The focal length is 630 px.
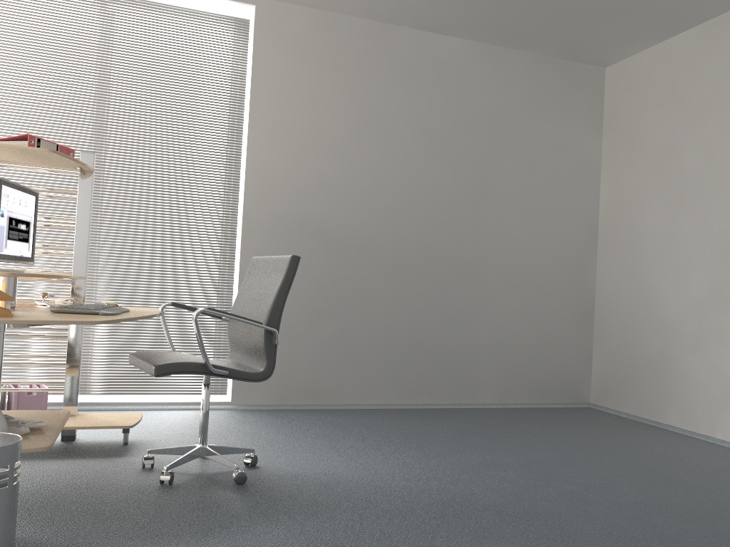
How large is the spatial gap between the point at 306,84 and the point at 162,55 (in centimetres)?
104

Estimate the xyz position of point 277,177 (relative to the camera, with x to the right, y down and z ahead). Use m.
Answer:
(-0.64, -0.70, 4.64)

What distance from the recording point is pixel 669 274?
4.77 meters

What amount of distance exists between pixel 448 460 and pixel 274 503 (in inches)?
46.5

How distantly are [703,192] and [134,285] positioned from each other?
160 inches

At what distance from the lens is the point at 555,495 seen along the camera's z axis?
2.92m

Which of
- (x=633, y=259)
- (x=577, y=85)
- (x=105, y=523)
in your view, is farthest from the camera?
(x=577, y=85)

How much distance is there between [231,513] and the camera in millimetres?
2457

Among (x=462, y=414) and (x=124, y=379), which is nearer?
(x=124, y=379)

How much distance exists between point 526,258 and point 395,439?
2188mm

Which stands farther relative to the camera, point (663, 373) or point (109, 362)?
point (663, 373)

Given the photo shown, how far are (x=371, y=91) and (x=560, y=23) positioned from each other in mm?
1505

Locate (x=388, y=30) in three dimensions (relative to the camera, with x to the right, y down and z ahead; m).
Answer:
(0.19, -1.90, 4.93)

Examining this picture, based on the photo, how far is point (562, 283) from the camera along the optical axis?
17.8 ft

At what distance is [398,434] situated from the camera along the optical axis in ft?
13.1

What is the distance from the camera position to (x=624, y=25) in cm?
473

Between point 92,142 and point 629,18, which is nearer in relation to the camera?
point 92,142

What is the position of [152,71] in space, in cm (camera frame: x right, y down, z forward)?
(-149, -142, 443)

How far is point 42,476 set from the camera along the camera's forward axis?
9.14 feet

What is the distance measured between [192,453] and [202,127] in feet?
8.22

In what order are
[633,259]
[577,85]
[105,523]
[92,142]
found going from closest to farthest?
[105,523] < [92,142] < [633,259] < [577,85]

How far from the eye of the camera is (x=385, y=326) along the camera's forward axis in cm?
490

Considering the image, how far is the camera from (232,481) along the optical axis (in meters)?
2.85
